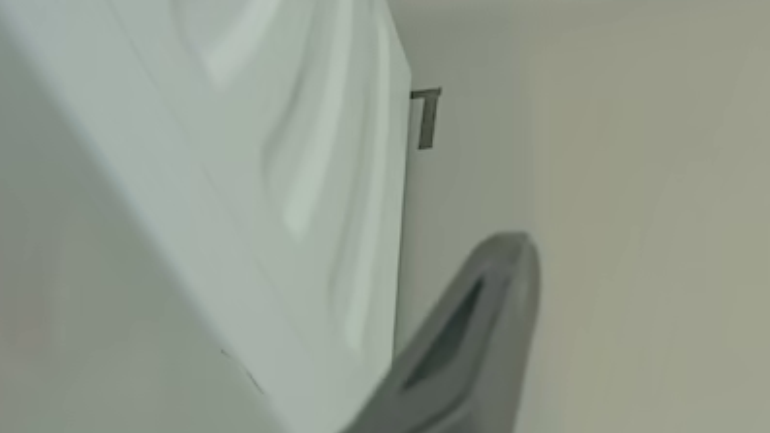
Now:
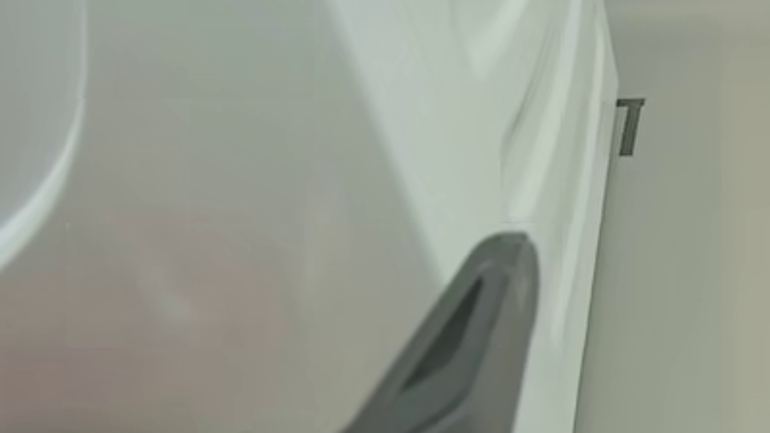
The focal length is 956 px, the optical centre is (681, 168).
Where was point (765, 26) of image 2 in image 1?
[561, 2]
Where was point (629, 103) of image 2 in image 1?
[424, 95]
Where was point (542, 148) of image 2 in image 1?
[319, 153]
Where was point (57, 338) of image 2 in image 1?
out of view
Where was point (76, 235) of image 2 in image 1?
out of view
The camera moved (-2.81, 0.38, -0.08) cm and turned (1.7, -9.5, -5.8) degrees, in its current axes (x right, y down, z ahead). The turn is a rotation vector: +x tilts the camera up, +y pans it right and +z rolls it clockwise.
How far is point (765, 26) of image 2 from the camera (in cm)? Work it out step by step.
Match in image 1: (561, 2)
Lens distortion: small
With the camera's turn undone = (561, 2) rotated by (-1.7, 9.5, 5.8) degrees = (736, 29)
Disparity in x = 736 - 765 = -29 px
Pixels from centre = 736 - 681 = 55 px
Depth = (focal length * move right - pixels from centre * move ahead) / disparity = (956 * (-2.81) - 55 * (-0.08)) / (-29) = (-2686.36 - (-4.4)) / (-29) = -2681.96 / (-29) = 92.5 cm
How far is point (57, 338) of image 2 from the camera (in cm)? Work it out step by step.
Match in image 1: out of view, so can't triangulate
Depth by eye ~ 39.4 cm
